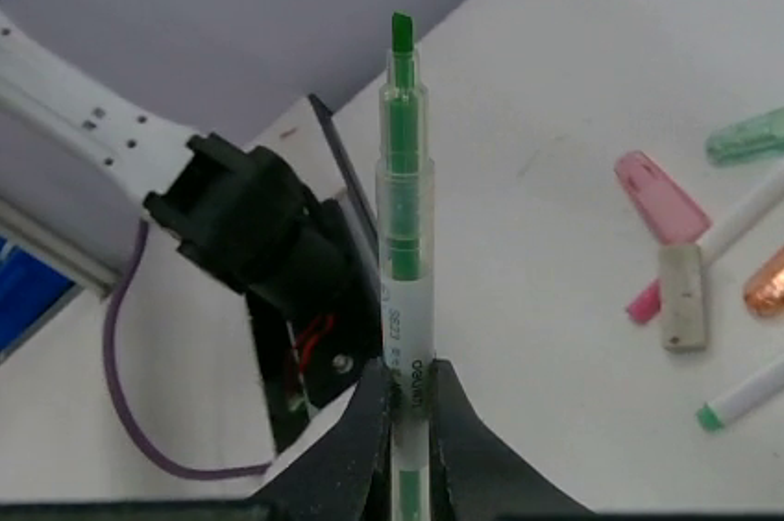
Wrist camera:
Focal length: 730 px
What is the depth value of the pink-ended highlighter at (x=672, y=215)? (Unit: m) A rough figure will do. 0.40 m
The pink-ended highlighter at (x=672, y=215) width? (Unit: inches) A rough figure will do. 1 in
